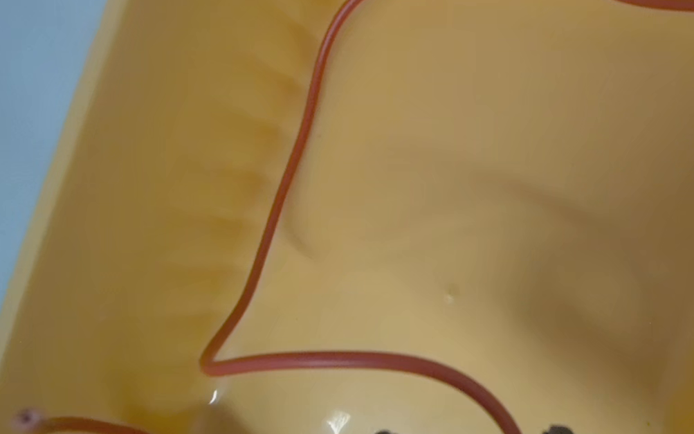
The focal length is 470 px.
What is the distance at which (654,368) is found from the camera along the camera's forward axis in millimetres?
115

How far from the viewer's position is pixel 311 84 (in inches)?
6.45

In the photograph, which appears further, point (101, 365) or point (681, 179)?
point (101, 365)

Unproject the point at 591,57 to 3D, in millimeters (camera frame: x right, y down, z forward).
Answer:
(72, -44, 122)

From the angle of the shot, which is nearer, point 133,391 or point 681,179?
point 681,179

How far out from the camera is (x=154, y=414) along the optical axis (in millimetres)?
171

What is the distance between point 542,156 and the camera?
0.416 ft

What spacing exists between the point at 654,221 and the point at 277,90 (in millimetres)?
123

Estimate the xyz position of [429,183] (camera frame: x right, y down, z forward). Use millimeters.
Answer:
(28, -10, 144)

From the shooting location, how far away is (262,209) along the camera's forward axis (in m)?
0.171

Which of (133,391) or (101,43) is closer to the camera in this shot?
(101,43)

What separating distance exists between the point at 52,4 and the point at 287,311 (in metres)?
0.176

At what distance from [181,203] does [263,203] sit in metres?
0.028

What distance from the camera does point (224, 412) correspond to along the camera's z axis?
7.03 inches

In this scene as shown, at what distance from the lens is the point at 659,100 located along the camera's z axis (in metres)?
0.114

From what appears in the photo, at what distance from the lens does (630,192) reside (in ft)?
0.382

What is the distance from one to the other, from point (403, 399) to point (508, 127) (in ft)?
0.284

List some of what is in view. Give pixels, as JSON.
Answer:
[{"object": "separate red cable", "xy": [314, 86]}]
